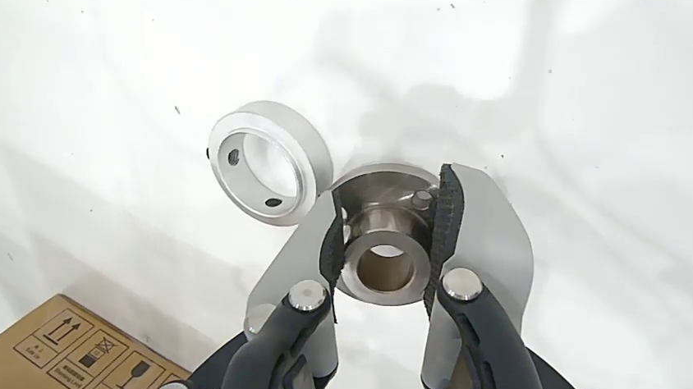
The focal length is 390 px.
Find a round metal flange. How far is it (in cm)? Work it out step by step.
Pixel: (385, 199)
Edge pixels: (385, 163), (385, 304)
Span in the image = 304 − 163 = 141 px
True span ≈ 4.3 cm
Depth = focal length × true span ÷ span in the image = 390 × 4.3 ÷ 141 = 11.9 cm
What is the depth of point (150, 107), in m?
0.17
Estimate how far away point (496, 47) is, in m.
0.11
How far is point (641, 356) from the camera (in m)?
0.14
